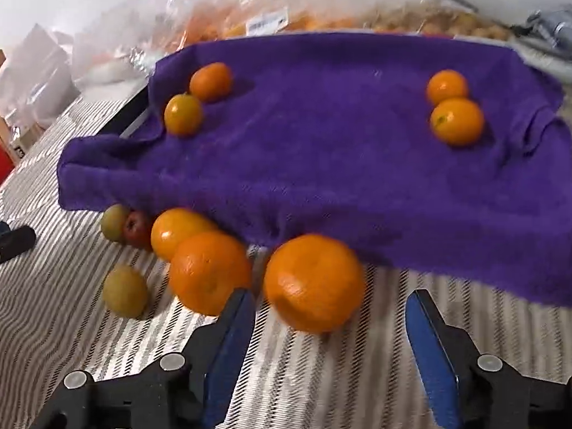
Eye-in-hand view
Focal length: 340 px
A tool is carried from the small red apple at column 136, row 228 straight over to the large round orange at column 314, row 282. Does it head right or left in the picture?

right

Which side of the large round orange at column 314, row 282 is the inner side, facing the small red apple at column 136, row 228, in the image, right or left?

left

Of the statements the large round orange at column 314, row 282 is nearer or the small red apple at column 136, row 228 is nearer, regarding closeness to the lens, which one holds?

the large round orange is nearer

